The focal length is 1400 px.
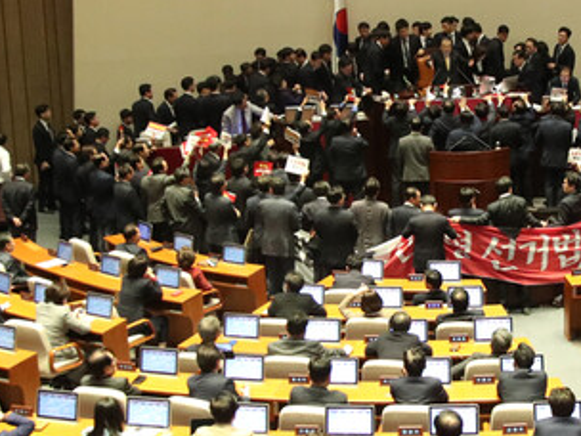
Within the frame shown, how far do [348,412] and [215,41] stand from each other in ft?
38.1

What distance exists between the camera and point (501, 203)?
1434 cm

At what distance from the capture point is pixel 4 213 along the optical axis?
1637cm

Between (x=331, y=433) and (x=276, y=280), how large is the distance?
535 cm

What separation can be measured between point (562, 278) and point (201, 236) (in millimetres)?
4117

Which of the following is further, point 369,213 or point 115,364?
point 369,213

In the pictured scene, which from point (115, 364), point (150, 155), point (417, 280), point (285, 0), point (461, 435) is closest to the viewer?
point (461, 435)

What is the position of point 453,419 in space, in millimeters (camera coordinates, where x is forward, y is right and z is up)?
(8596, 1007, -1240)

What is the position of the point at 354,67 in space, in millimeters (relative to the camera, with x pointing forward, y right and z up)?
(18777, 866, 2026)

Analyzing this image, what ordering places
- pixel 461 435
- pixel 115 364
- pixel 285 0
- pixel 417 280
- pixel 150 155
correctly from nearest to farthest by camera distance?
pixel 461 435 → pixel 115 364 → pixel 417 280 → pixel 150 155 → pixel 285 0

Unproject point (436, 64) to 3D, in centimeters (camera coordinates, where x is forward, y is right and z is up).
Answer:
(1859, 196, 206)

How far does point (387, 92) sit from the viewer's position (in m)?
18.3

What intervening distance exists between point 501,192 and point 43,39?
8825mm

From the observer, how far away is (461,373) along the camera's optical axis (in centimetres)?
1060

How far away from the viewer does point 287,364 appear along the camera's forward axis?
424 inches

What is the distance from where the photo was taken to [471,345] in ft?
37.7

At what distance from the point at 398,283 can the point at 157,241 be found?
13.6 feet

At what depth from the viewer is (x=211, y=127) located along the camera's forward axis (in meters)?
17.9

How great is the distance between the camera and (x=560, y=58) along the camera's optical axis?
1873 centimetres

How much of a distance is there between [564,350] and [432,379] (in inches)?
143

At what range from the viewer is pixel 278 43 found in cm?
2052

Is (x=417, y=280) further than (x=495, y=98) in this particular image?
No
